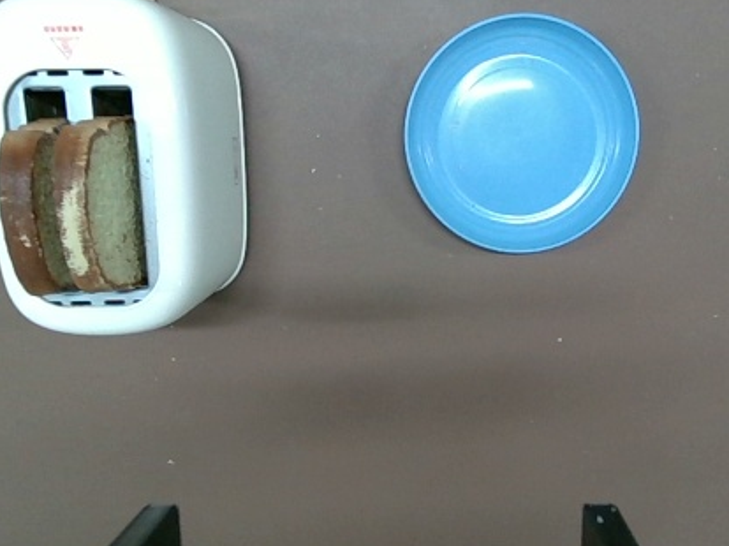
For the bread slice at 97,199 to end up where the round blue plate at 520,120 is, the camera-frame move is 27.1 centimetres right, 8.5 centimetres up and 19.4 centimetres forward.
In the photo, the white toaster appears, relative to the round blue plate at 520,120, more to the left.
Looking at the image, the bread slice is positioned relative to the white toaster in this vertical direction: down.
